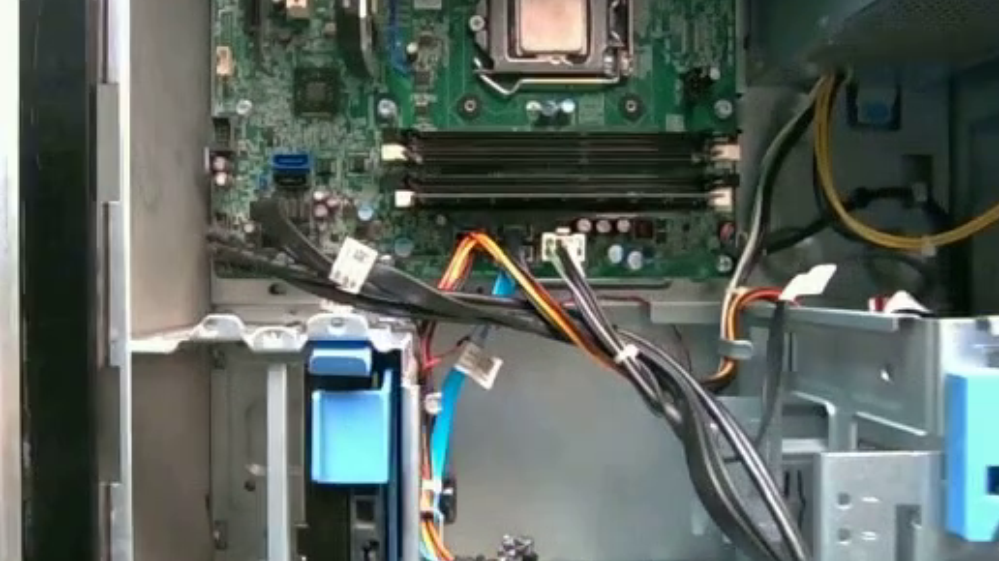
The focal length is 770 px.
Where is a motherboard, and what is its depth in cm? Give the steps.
Location: (473, 12)
Edge pixels: (213, 47), (734, 47)
Size in pixels = 734 - 213 = 521 px
Physical size ~ 24.3 cm
Depth = focal length * physical size / size in pixels = 770 * 24.3 / 521 = 35.9 cm
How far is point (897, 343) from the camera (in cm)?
23.5
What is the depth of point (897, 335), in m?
0.235
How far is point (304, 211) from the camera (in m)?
0.342
